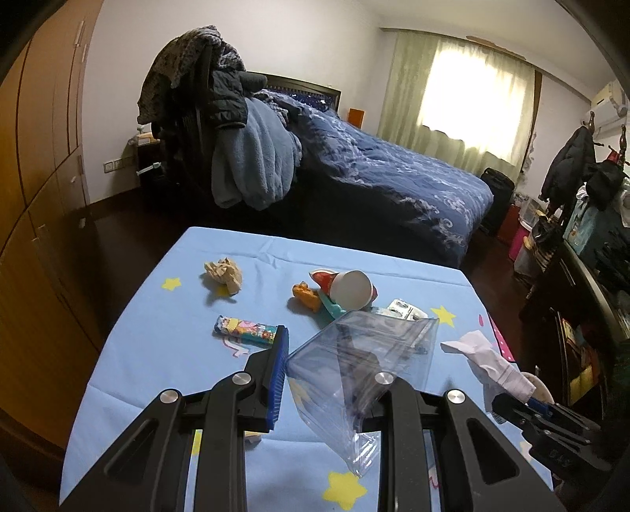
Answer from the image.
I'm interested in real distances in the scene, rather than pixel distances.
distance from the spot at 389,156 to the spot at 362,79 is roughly 2.72 m
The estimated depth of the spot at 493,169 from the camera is 2.15 m.
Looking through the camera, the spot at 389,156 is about 0.98 m away.
